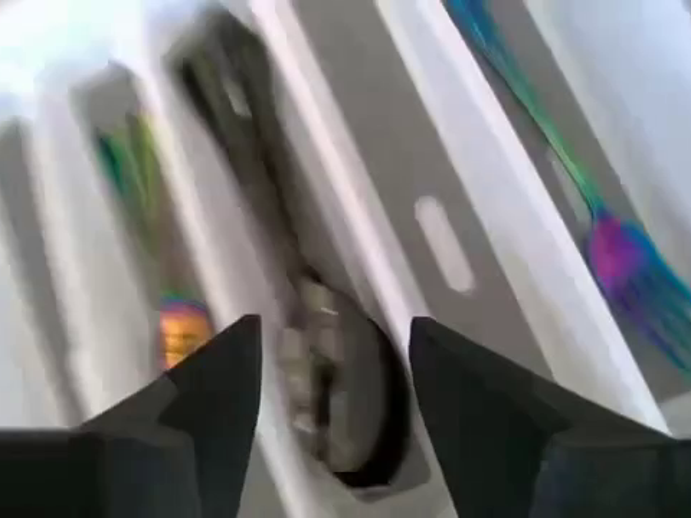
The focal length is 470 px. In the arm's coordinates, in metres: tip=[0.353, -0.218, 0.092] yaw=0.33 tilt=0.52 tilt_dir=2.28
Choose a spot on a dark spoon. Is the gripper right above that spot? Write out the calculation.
Dark spoon: at (327, 382)
Spot straight below the gripper: (362, 325)
Offset right in the picture ≈ -0.014 m
Offset up in the picture ≈ -0.022 m
Picture right, in the arm's axes = (cos(yaw), sin(yaw)) = (cos(0.33), sin(0.33)) = (0.946, 0.324)
Picture up, in the arm's axes = (-sin(yaw), cos(yaw)) = (-0.324, 0.946)
Move = offset right × picture right + offset up × picture up = -0.014 × (0.946, 0.324) + (-0.022) × (-0.324, 0.946) = (-0.006, -0.025) m
Target = tip + move = (0.353, -0.218) + (-0.006, -0.025) = (0.347, -0.243) m
Length of the move = √((-0.006)² + (-0.025)²) = 0.026 m
Lined up (within 0.02 m)? 0.026 ≥ 0.02, so no
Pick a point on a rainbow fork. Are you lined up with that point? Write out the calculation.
Rainbow fork: at (622, 252)
Spot straight below the gripper: (362, 325)
Offset right in the picture ≈ 0.096 m
Offset up in the picture ≈ 0.027 m
Picture right, in the arm's axes = (cos(yaw), sin(yaw)) = (cos(0.33), sin(0.33)) = (0.946, 0.324)
Picture up, in the arm's axes = (-sin(yaw), cos(yaw)) = (-0.324, 0.946)
Move = offset right × picture right + offset up × picture up = 0.096 × (0.946, 0.324) + 0.027 × (-0.324, 0.946) = (0.082, 0.057) m
Target = tip + move = (0.353, -0.218) + (0.082, 0.057) = (0.435, -0.161) m
Length of the move = √(0.082² + 0.057²) = 0.100 m
Lined up (within 0.02 m)? 0.100 ≥ 0.02, so no
